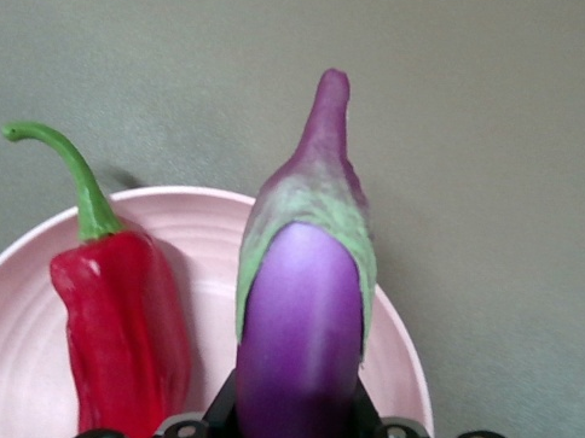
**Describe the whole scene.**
A red pepper with a curved green stem and a purple eggplant are seen at a pink plate on a plain gray surface. The eggplant is between the black gripper parts at the bottom edge of the picture.

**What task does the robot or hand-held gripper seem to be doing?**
Handling vegetables at a plate

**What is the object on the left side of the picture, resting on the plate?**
It is a red pepper with a green stem.

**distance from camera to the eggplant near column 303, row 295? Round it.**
0.11 m

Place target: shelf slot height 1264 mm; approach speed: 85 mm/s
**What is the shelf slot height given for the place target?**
1264 mm

